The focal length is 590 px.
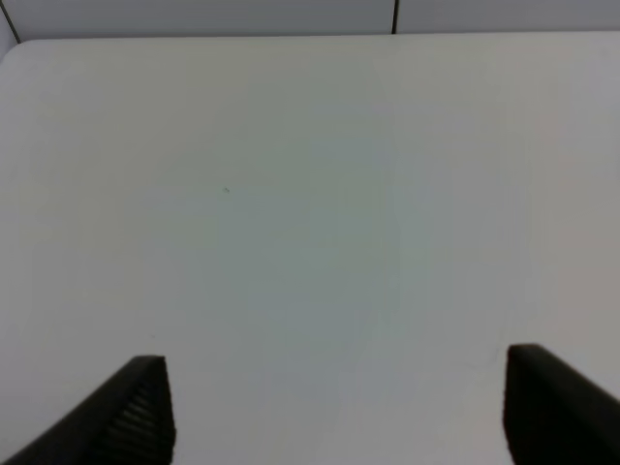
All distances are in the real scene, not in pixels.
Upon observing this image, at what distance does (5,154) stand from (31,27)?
0.637ft

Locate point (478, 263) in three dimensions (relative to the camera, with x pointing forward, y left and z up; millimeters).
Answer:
(439, -121, -20)

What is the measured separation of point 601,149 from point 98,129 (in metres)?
0.448

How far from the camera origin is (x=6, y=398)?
14.30 inches

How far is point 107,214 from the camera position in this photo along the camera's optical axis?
46.5 centimetres

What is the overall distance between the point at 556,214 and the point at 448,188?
87 mm

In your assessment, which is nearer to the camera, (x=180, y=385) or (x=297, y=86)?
(x=180, y=385)

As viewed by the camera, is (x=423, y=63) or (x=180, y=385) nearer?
(x=180, y=385)

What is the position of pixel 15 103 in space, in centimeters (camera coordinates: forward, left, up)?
(55.1, 27.9, 12.3)

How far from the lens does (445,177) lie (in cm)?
49.9

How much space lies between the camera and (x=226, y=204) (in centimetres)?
47.5

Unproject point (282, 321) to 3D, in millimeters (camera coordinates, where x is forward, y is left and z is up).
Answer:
(405, 23, -59)

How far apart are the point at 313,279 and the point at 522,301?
0.149 m

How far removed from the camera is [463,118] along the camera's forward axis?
1.806 feet

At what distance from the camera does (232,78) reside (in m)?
0.586

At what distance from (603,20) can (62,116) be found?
561mm

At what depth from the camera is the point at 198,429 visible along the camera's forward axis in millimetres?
353

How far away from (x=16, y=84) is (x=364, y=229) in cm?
37.0

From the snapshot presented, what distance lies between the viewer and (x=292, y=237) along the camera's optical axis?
454 millimetres

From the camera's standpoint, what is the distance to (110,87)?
0.571 m

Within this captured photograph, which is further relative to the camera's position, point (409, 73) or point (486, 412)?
point (409, 73)
